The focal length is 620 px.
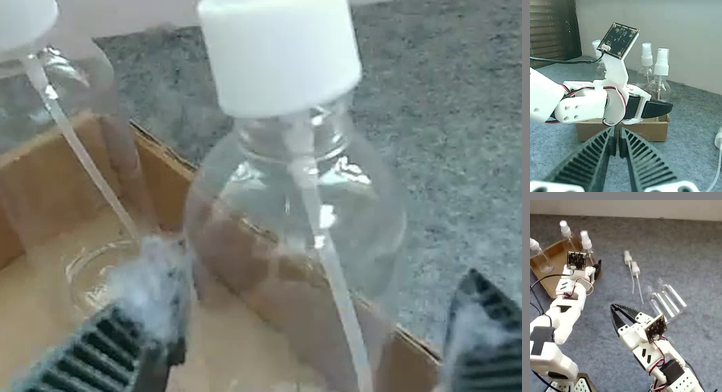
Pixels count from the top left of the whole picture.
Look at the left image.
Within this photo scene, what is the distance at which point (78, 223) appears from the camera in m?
0.180

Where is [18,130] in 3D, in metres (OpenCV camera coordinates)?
(-0.060, -0.016, 0.148)

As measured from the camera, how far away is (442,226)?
223 millimetres

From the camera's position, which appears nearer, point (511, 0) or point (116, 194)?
point (116, 194)

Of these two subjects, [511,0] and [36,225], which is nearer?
[36,225]

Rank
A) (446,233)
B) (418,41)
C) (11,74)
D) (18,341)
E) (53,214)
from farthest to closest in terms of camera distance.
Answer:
1. (418,41)
2. (446,233)
3. (18,341)
4. (53,214)
5. (11,74)

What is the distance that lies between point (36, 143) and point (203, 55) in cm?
17.3

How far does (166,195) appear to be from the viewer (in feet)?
0.689

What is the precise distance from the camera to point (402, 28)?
31.2 cm

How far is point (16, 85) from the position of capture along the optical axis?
14.2cm

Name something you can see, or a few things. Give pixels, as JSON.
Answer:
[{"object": "capped bottle", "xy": [294, 206]}]

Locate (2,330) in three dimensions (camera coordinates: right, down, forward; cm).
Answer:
(-8.7, 4.5, 20.2)

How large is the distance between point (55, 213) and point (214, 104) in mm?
126

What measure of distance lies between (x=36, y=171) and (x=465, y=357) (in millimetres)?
112

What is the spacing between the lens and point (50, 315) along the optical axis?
0.674 feet

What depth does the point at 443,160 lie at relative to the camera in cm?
24.6

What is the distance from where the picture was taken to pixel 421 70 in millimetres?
287
